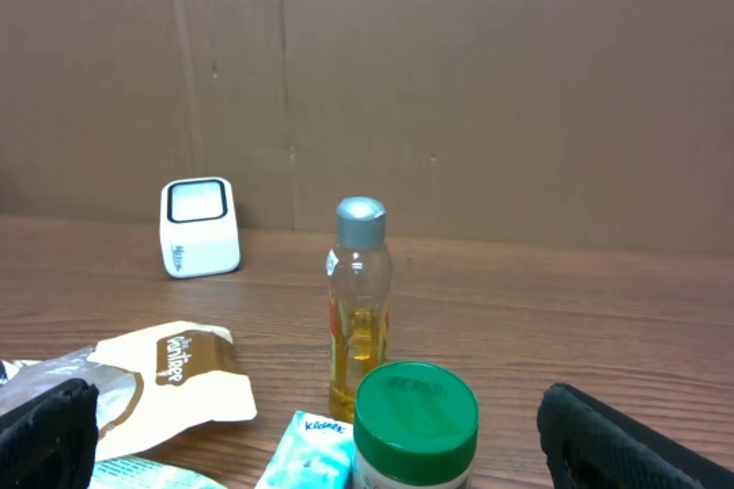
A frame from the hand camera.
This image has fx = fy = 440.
lateral correction for the green packet ... Left.
the green packet depth (from camera) ... 26.2 cm.
gripper-frame up/down to the green packet ... 16.0 cm down.
